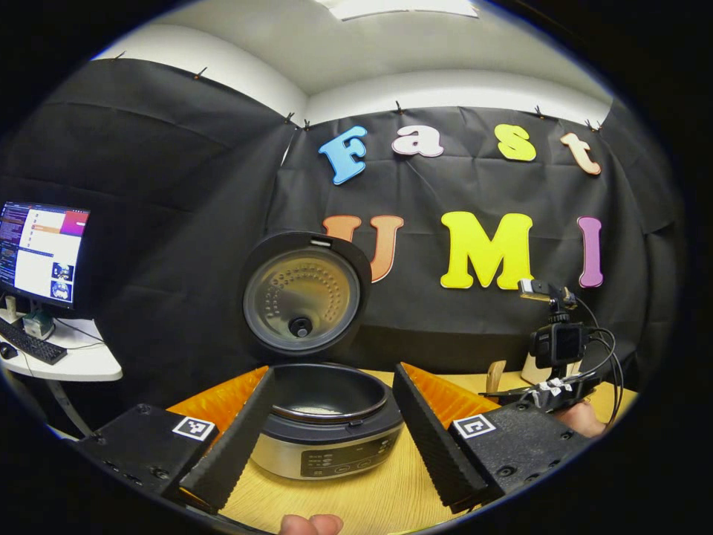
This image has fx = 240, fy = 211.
How far is the spot at x=526, y=172 from me, looking through this camera? (in inches)
The camera sees the spot at x=526, y=172 at a depth of 25.6 in.
How far away from the viewer does the spot at x=186, y=133 sit? (in inches)
The spot at x=186, y=133 has a depth from the camera of 22.8 in.
hey which is further back, the spot at x=480, y=325 or the spot at x=278, y=325
Comparing how far the spot at x=480, y=325 and the spot at x=278, y=325 are from the camera, the farther is the spot at x=480, y=325.
Depth to the spot at x=316, y=360, please. (in inches)
The distance from the camera to the spot at x=316, y=360 comes out to 15.3 in.
What's the depth to the spot at x=339, y=306? (in inches)
From the lens, the spot at x=339, y=306 is about 15.7 in away.
What's the camera's distance to the spot at x=244, y=232? (in inches)
The spot at x=244, y=232 appears at a camera distance of 35.7 in.
Between the spot at x=186, y=133 and the spot at x=278, y=325, what's the distance? (in inches)
Measured in 3D, the distance from the spot at x=186, y=133 to the spot at x=278, y=325 is 35.3 in.
